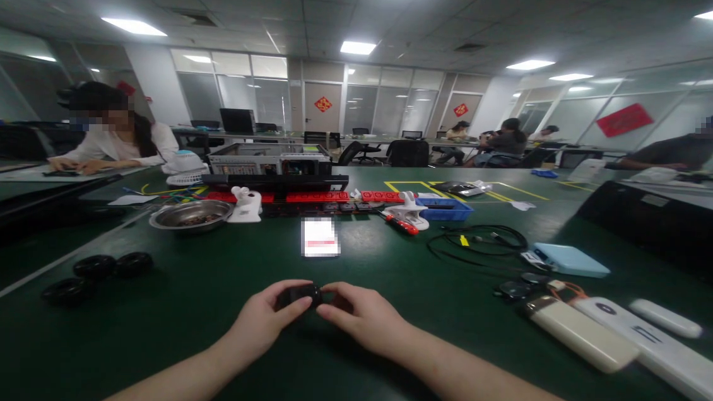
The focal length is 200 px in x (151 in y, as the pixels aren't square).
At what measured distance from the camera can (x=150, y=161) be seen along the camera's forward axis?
0.940 meters

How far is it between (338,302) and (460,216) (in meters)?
0.490

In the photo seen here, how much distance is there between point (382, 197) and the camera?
642mm

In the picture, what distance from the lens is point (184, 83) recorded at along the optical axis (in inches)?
157.41

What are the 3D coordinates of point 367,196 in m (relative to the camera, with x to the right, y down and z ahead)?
(0.035, -0.019, 0.637)

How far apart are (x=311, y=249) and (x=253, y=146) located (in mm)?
878

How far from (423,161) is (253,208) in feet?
5.695

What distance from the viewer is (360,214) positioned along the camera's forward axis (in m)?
0.611

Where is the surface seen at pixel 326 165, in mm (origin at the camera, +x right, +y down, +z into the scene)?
(-105, -163, 674)

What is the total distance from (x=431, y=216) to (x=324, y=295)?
1.426 feet

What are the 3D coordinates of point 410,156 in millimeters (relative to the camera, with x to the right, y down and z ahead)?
(508, -554, 1903)

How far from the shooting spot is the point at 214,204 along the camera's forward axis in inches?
19.27

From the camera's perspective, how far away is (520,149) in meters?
3.454

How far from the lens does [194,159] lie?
72.2 cm

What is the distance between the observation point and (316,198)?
60.5 cm

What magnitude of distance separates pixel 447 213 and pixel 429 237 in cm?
14.1

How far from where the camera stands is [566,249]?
1.601 ft
